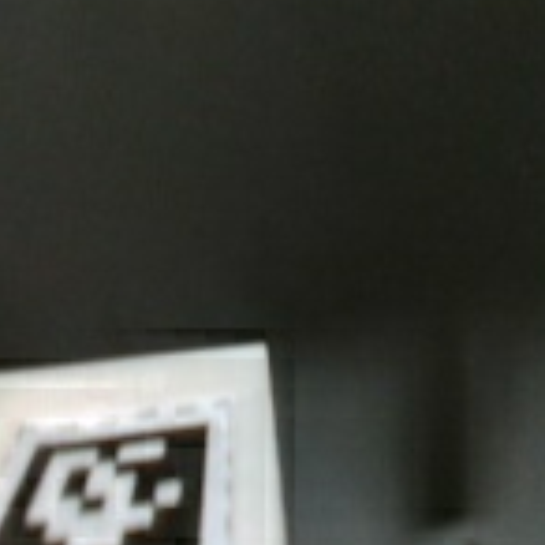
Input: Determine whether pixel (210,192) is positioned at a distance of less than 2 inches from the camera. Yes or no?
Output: no
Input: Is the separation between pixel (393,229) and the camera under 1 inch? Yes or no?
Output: no
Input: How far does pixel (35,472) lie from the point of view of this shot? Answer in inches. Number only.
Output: 2.7
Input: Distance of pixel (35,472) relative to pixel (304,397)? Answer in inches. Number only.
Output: 1.5
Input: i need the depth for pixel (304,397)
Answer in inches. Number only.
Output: 3.6
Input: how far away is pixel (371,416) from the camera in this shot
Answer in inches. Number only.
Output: 3.6
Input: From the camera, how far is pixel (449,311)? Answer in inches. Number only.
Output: 3.5
